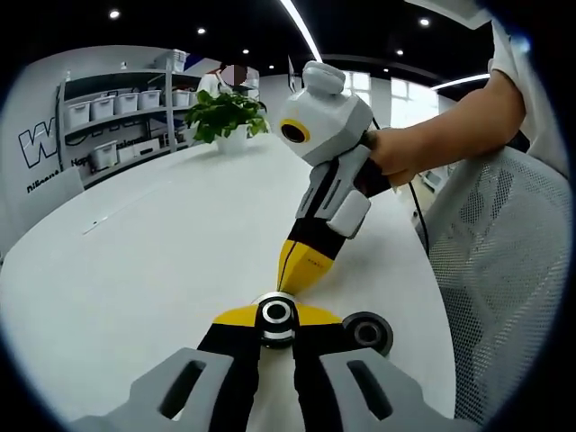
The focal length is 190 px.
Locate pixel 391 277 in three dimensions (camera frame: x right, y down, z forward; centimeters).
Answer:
(11.0, 5.9, 16.7)

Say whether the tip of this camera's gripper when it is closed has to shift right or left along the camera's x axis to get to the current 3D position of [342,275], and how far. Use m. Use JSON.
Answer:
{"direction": "right", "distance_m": 0.054}

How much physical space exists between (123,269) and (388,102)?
626.4 centimetres

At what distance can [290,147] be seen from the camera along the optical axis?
17.3 centimetres

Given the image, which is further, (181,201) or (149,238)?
(181,201)

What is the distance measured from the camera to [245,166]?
557 millimetres

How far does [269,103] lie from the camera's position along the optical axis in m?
5.080

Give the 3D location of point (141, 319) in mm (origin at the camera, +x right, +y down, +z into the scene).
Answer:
(-126, 88, 116)

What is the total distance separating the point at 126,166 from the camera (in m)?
1.551

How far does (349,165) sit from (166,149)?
2.543 meters

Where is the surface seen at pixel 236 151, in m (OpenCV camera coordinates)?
(-0.210, -0.299, 0.785)

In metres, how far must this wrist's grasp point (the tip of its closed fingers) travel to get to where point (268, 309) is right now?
0.015

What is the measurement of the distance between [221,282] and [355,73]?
627.7 centimetres

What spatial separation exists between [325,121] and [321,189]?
6.4 centimetres

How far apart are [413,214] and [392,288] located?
2.341 metres

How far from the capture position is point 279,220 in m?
0.270

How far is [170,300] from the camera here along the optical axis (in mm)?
141

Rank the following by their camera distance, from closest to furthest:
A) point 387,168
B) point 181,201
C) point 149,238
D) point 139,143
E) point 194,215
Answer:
point 387,168, point 149,238, point 194,215, point 181,201, point 139,143

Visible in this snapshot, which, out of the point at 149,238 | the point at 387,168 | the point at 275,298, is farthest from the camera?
the point at 149,238

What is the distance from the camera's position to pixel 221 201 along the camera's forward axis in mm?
330

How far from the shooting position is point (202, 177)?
47.3cm

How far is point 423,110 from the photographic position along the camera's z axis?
3.868 m

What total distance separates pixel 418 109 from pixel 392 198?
242.50 inches

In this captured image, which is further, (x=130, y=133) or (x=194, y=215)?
(x=130, y=133)

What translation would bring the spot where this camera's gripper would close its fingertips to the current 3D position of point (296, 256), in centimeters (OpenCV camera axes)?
(0.5, -3.2, 1.9)

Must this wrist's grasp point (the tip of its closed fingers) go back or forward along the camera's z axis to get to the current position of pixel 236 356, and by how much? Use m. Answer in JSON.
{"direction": "back", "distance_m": 0.058}

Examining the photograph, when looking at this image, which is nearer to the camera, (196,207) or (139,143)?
(196,207)
